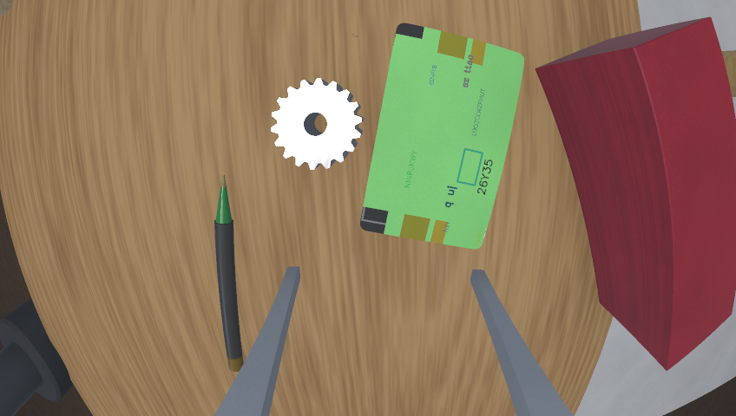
Q1. The block located at (x=654, y=178) and the pen located at (x=227, y=280): which of them is farther from the lens?
A1. pen

Q2. Quick one: depth of the gear located at (x=303, y=125), in centimetres? Digits only.
A2. 11

Q3. how far is the card located at (x=441, y=137) from the block located at (x=654, y=178) in real life
In centimetres, please. Digits only.
A3. 8

Q4. Give me the range from the camera to the card located at (x=441, y=137). In centimetres, please. Digits only.
A4. 13

Q5. How much distance lies between the gear located at (x=303, y=125) and the pen located at (x=227, y=280), point to point, in centimetres? Digits only.
A5. 8

Q6. Range to the point at (x=176, y=28), in centimetres? Digits only.
A6. 12

